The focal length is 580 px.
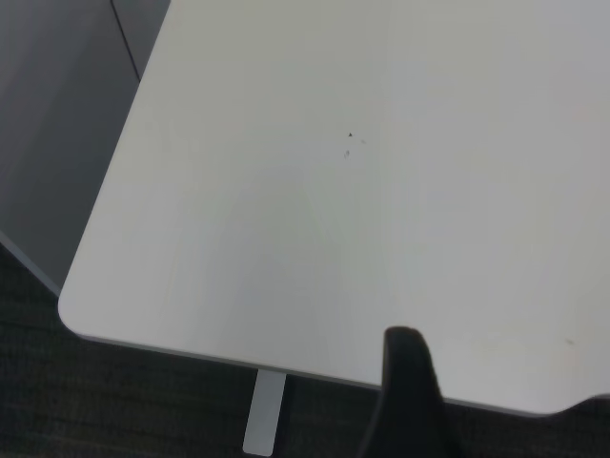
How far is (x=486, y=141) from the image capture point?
56.4cm

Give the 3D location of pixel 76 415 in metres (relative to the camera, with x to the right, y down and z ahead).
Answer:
(-0.497, 0.380, 1.248)

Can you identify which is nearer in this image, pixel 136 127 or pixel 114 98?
pixel 136 127

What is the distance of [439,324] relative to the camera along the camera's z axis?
19.04 inches

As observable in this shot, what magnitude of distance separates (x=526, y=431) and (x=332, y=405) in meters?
0.409

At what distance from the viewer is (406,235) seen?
52.0 cm

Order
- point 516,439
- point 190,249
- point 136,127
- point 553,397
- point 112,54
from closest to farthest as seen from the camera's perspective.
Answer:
point 553,397 < point 190,249 < point 136,127 < point 112,54 < point 516,439

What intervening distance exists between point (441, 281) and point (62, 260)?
73.1 cm

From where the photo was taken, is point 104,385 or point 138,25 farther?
point 104,385

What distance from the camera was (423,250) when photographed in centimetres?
51.3

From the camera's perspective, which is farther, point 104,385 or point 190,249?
point 104,385

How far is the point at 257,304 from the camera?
49.0 centimetres

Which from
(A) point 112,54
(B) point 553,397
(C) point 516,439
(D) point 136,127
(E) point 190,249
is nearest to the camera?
(B) point 553,397

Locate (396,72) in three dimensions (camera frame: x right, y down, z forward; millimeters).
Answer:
(87, -167, 600)

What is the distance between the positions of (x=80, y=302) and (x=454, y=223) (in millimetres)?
329

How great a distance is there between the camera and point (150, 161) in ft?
1.811

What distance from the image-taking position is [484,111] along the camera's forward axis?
1.904 feet

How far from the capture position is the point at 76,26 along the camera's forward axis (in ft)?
2.937

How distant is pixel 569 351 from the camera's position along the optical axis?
0.475 metres

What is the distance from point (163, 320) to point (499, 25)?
18.15 inches

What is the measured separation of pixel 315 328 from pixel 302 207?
115 mm

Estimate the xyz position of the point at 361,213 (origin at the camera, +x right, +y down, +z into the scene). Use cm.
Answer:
(4.6, -2.1, 52.9)

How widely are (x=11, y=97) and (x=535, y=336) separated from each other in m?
0.705
